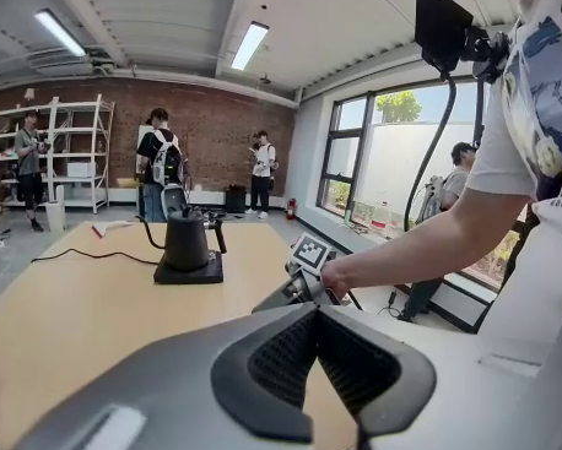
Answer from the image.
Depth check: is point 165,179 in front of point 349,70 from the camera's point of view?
yes

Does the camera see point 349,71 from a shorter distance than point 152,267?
no

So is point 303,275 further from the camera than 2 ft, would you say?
no

